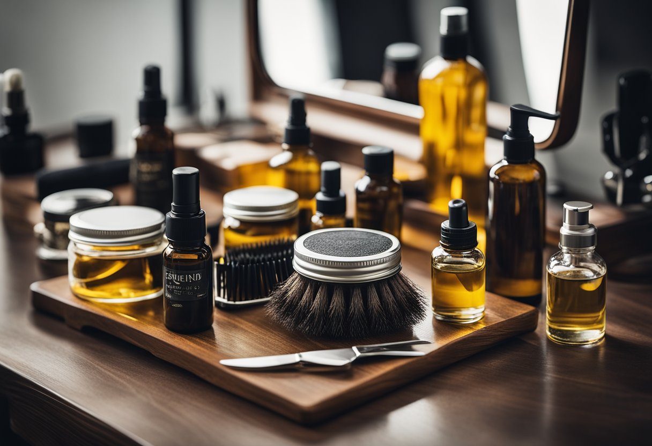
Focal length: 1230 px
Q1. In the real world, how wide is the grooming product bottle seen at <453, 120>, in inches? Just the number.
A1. 2.0

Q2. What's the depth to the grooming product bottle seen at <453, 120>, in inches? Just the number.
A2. 39.0

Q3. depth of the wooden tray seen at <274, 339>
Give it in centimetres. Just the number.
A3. 81.4

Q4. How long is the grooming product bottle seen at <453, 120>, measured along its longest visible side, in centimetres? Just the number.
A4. 17.3

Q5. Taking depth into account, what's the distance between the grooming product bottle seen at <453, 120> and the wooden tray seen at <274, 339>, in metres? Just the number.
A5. 0.273

